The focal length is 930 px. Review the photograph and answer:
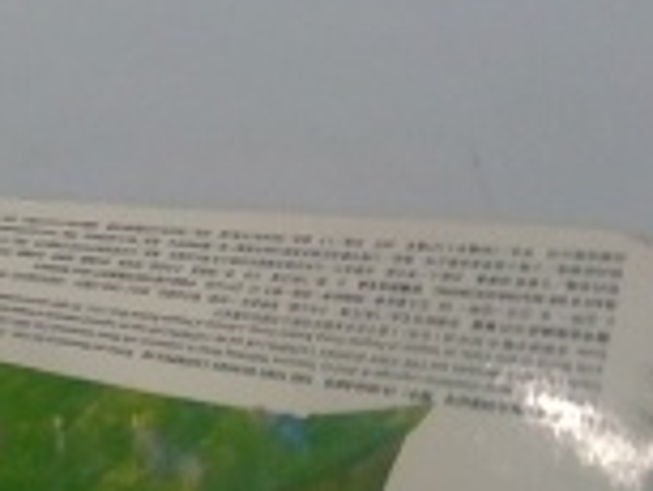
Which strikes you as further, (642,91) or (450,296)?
(642,91)

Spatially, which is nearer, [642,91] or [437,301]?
[437,301]

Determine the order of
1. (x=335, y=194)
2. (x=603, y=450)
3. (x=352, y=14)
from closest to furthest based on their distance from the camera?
(x=603, y=450)
(x=335, y=194)
(x=352, y=14)

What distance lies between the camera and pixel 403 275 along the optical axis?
13.5 centimetres

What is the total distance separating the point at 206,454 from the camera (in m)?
0.113

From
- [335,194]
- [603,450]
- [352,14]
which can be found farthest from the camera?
[352,14]

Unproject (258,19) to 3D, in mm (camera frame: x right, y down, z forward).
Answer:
(-16, -51, 216)

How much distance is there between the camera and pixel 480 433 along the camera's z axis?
0.348 feet

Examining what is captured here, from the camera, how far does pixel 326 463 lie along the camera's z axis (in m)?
0.107

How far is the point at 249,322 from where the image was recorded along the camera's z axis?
5.42 inches

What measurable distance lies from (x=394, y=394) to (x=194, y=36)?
128mm

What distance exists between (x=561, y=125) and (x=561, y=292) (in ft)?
0.257

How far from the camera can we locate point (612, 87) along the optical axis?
195mm

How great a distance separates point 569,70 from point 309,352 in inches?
3.96

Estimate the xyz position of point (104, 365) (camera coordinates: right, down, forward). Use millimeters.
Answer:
(-32, 17, 131)

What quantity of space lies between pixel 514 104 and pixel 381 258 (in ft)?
0.218

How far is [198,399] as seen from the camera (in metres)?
0.127

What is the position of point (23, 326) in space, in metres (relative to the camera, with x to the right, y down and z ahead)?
(-0.048, 0.013, 0.143)

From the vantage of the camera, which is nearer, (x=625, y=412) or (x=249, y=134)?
(x=625, y=412)

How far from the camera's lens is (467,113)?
0.194 meters

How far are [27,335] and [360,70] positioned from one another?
9.5cm

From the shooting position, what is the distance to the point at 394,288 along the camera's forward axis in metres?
0.133

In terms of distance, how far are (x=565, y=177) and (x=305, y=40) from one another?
63mm
